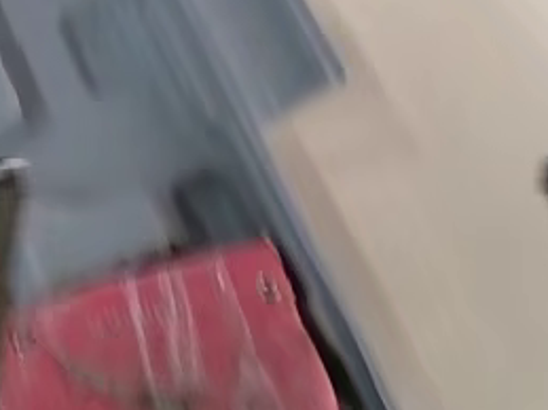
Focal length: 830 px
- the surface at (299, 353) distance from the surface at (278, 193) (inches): 1.3
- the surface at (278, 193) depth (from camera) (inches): 6.6
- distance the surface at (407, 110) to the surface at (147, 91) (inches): 2.5
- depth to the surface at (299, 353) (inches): 6.2
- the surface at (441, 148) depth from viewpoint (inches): 7.6
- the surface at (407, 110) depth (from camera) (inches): 7.7
